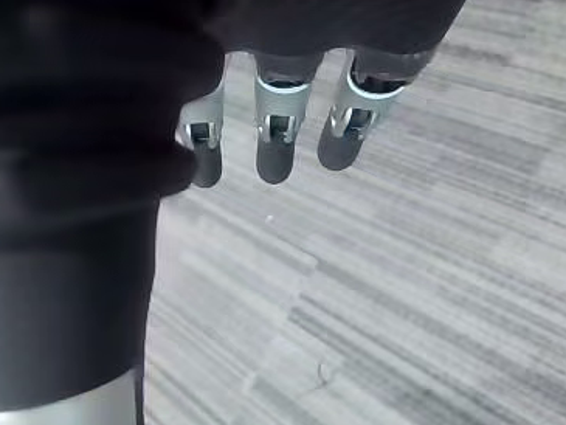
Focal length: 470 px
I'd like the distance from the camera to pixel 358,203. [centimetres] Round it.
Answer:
71
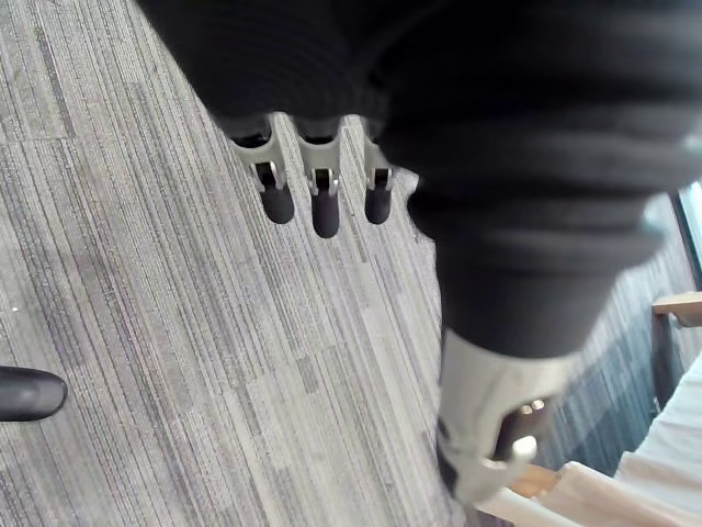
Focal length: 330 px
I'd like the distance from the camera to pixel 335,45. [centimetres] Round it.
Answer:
6
